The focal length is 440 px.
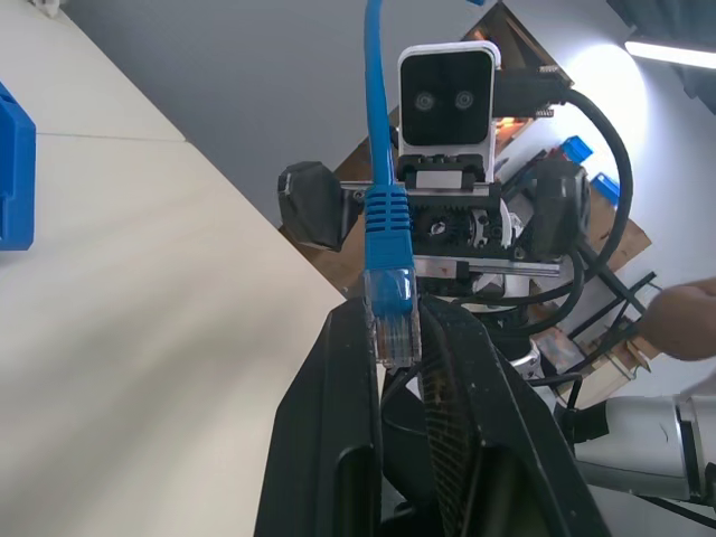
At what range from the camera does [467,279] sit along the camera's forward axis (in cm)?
18.2

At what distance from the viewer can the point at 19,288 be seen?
253mm

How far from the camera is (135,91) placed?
607 mm

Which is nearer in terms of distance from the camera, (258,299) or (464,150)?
(464,150)

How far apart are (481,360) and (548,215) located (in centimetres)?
10.6

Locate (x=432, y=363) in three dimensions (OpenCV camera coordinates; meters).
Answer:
(0.014, 0.017, 0.083)

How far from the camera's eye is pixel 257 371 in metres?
0.358

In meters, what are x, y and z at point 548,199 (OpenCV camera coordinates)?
(0.069, -0.026, 0.159)

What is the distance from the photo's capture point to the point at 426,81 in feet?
0.623

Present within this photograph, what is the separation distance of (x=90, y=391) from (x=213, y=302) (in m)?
0.149

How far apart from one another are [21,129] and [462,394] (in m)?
0.261

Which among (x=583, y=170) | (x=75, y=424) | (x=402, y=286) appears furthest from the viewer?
(x=75, y=424)

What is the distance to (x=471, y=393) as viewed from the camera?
65mm

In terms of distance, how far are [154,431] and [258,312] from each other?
18.2 centimetres

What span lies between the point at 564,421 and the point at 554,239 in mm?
225

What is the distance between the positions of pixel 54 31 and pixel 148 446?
0.569 meters

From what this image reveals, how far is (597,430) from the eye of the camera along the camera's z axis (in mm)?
321

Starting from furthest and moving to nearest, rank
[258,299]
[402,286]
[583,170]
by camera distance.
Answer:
[258,299]
[583,170]
[402,286]

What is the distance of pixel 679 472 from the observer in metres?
0.285

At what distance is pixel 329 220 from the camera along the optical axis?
0.638ft

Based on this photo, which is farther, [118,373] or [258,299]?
[258,299]

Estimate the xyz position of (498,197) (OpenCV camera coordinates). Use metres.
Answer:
(0.058, -0.030, 0.182)

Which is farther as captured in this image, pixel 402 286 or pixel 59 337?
pixel 59 337
